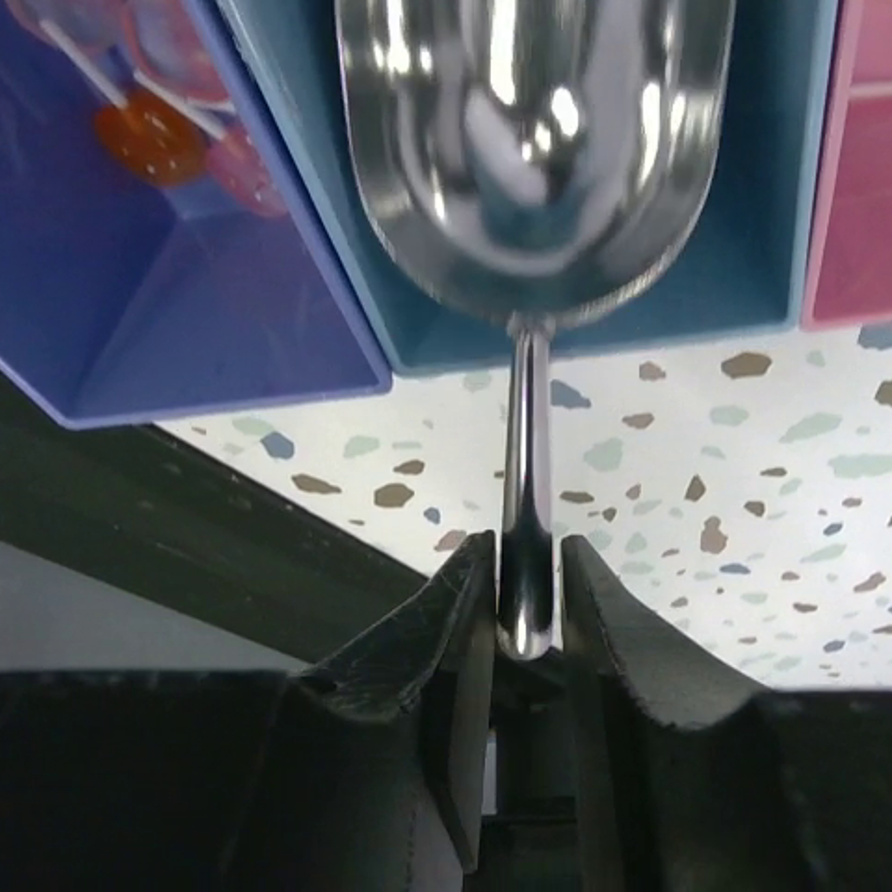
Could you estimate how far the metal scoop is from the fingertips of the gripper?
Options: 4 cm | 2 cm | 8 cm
8 cm

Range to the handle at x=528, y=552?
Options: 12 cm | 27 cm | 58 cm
12 cm

